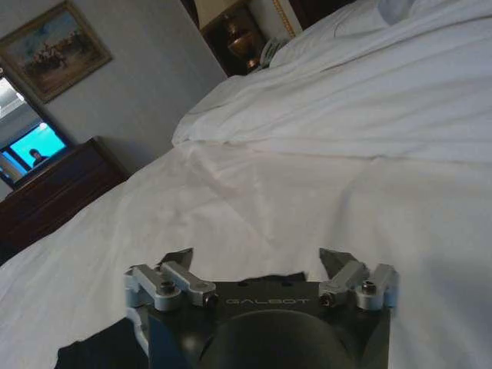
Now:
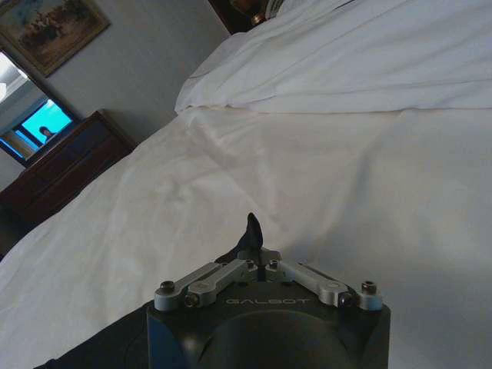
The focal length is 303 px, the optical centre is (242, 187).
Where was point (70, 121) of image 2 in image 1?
[63, 146]
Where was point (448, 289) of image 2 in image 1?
[403, 291]
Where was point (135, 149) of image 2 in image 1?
[132, 176]
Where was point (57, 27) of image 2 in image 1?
[61, 58]
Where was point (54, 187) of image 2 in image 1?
[42, 211]
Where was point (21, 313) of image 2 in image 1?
[17, 330]
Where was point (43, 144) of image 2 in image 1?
[32, 167]
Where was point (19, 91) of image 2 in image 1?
[13, 114]
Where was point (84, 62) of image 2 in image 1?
[84, 91]
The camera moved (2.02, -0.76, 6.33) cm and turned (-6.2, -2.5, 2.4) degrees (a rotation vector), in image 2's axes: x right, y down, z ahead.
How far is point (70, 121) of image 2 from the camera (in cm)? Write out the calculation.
In image 1: (63, 146)
Lens distortion: small
With the camera's turn undone = (63, 146) rotated by (6.2, 2.5, -2.4) degrees = (75, 121)
Parallax in x = 75 - 70 = 5 px, too small to triangulate
Estimated depth ≈ 296.3 cm
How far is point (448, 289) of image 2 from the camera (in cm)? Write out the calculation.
In image 1: (403, 291)
Lens distortion: small
With the camera's turn undone = (403, 291) rotated by (6.2, 2.5, -2.4) degrees = (419, 251)
Parallax in y = 251 - 289 = -38 px
Pixels from centre = 251 - 187 = 64 px
Depth = (focal length · move down - pixels from centre · move ahead) / parallax = (303 · (-0.76) - 64 · 6.33) / (-38) = (-230.28 - 405.12) / (-38) = -635.4 / (-38) = 16.7 cm
